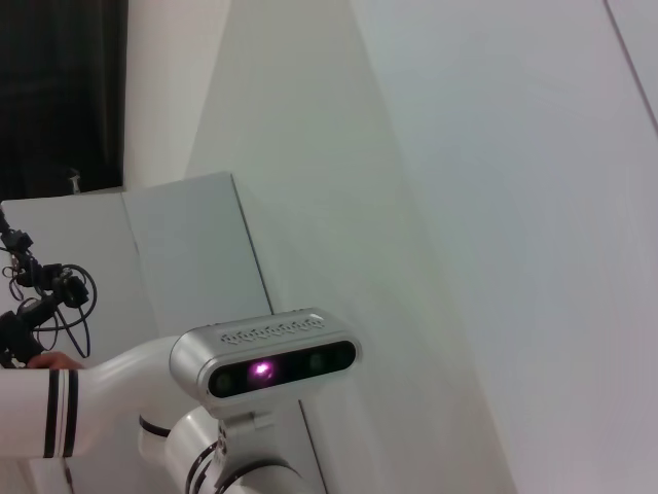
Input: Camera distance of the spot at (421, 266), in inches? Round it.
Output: Approximately 47 in
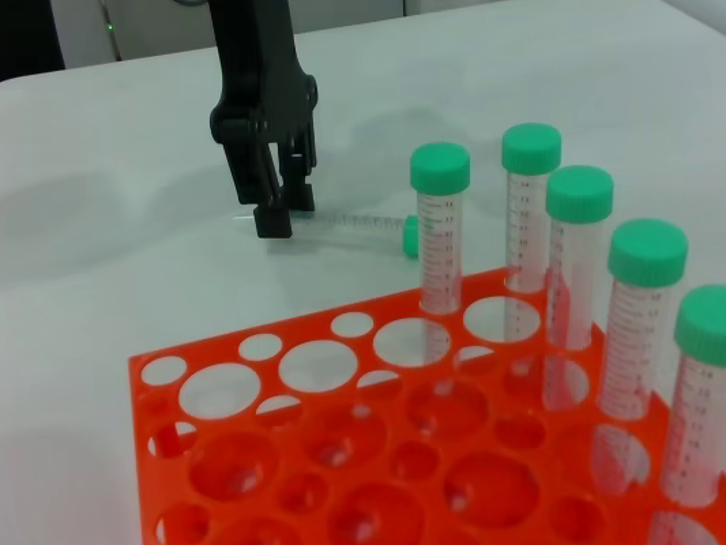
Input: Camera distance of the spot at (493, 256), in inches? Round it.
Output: Approximately 18 in
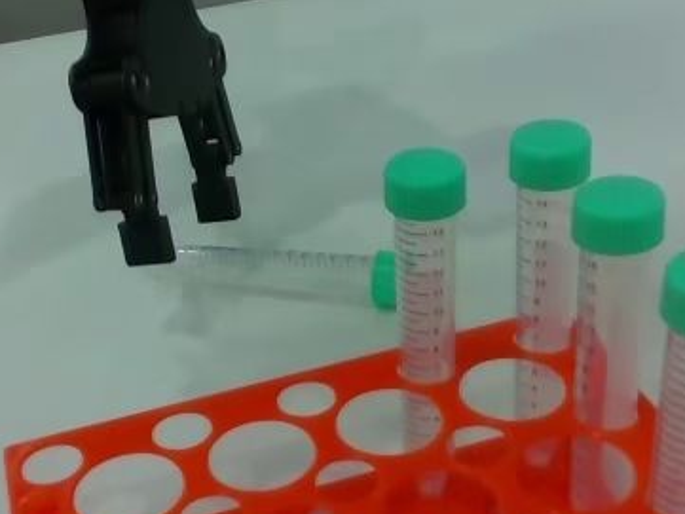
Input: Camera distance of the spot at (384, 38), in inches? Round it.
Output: Approximately 28 in
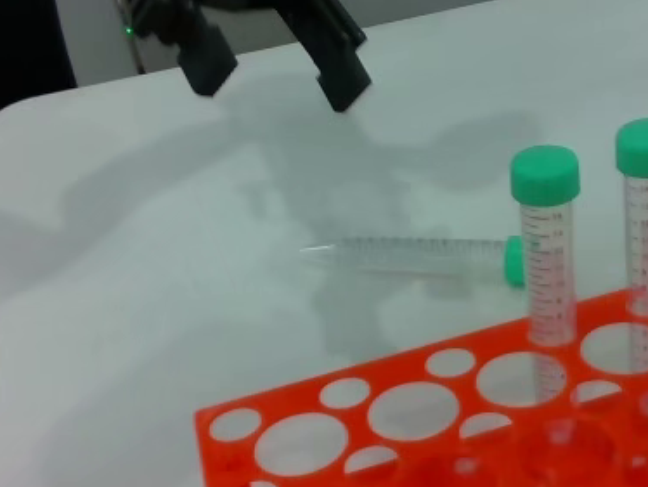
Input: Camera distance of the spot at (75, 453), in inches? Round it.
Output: Approximately 17 in
